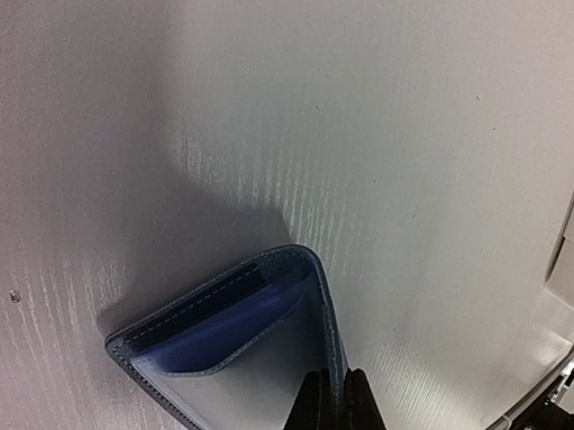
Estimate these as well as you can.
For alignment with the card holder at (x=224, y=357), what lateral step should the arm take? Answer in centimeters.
3.5 centimeters to the left
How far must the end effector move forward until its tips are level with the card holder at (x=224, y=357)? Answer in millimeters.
around 16 millimeters
